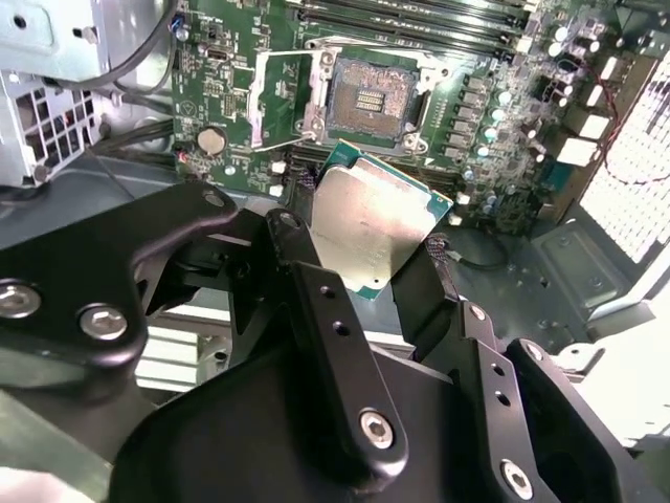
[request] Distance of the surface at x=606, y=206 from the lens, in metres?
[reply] 0.274 m
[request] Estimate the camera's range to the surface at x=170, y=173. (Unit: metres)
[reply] 0.347 m
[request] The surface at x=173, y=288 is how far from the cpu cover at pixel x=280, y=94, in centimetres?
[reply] 23.3 cm
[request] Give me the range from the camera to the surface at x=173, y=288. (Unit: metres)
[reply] 0.102 m
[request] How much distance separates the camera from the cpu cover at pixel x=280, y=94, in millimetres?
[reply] 300 mm
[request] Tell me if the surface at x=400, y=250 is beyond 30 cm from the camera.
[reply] nope
